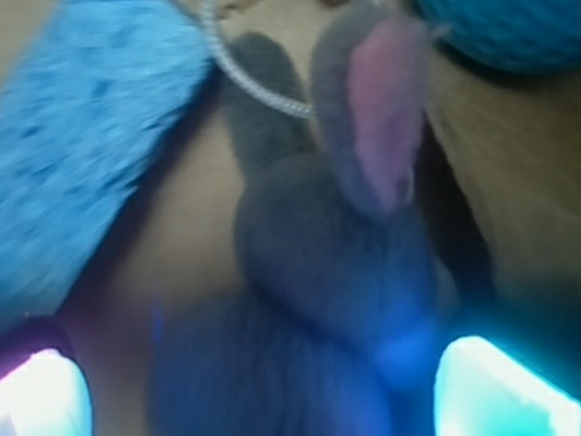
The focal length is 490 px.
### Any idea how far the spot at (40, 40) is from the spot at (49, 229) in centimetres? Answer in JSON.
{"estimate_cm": 3.1}

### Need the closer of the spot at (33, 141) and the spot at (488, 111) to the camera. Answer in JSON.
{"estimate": "spot at (33, 141)"}

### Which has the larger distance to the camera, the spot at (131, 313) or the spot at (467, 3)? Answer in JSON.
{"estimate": "spot at (131, 313)"}

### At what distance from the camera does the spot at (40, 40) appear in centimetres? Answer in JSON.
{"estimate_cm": 7.3}

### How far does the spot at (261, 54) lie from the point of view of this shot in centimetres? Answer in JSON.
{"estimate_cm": 9.0}

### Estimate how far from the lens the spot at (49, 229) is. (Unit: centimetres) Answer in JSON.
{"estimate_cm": 7.8}

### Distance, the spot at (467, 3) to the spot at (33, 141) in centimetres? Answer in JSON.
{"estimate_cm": 7.2}

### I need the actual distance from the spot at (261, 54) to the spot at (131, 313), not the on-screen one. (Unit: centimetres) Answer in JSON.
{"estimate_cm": 5.6}

